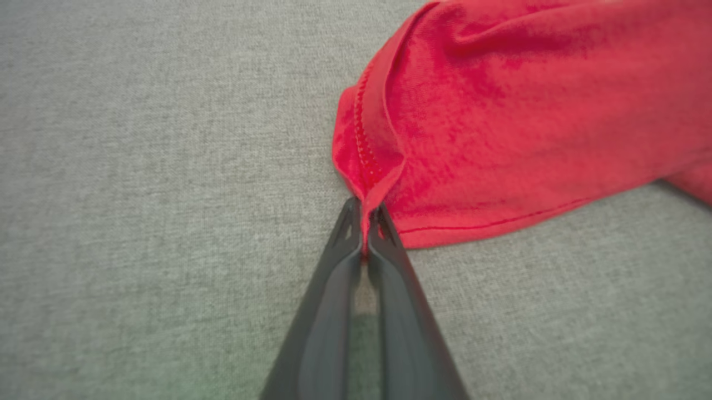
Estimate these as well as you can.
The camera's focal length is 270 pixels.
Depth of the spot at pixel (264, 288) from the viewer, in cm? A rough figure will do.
8
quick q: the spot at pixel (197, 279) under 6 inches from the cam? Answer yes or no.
Yes
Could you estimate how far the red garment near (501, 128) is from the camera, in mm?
100
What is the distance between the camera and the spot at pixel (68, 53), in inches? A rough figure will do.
5
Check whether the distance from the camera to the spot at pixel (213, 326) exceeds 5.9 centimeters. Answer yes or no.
Yes
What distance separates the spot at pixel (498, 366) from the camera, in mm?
78
